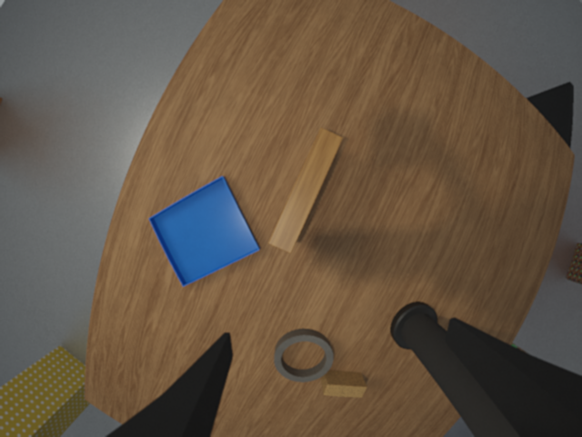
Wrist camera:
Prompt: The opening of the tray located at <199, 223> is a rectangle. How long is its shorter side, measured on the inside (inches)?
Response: approx. 5 in

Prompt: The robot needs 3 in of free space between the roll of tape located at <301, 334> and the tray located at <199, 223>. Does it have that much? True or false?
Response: true

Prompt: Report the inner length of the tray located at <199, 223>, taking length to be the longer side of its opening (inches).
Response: approx. 5 in

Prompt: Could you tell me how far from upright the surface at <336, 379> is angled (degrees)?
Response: approx. 0°

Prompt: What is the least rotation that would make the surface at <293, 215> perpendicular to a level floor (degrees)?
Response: approx. 90°

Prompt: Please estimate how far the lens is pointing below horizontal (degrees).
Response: approx. 86°

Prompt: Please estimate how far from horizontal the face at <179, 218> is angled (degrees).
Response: approx. 0°

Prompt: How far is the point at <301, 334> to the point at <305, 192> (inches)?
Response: approx. 9 in

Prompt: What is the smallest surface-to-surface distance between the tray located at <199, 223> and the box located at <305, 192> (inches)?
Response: approx. 1 in

